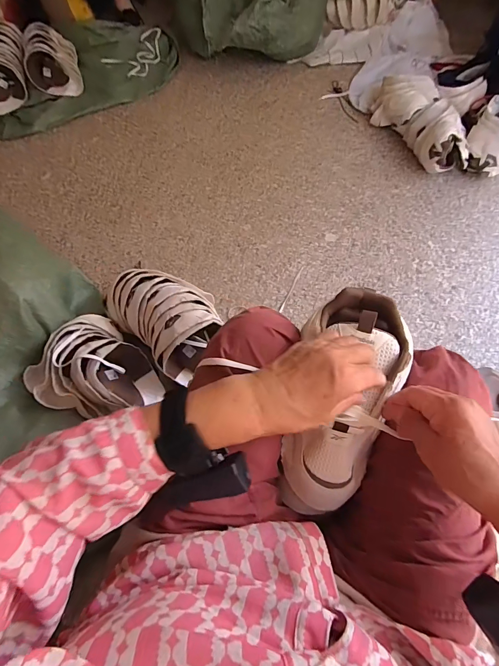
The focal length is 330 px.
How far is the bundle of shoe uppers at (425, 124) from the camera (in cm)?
104.8
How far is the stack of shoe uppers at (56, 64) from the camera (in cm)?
125.9
